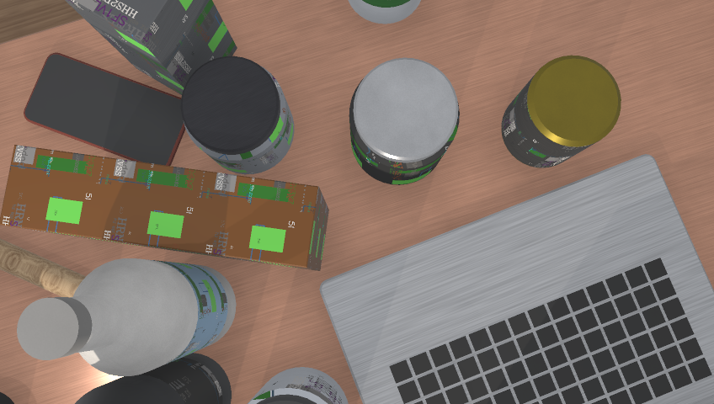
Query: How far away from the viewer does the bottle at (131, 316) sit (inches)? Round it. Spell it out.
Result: Sixteen inches.
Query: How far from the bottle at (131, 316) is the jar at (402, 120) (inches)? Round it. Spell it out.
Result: Ten inches.
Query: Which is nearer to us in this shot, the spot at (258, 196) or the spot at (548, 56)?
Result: The spot at (258, 196).
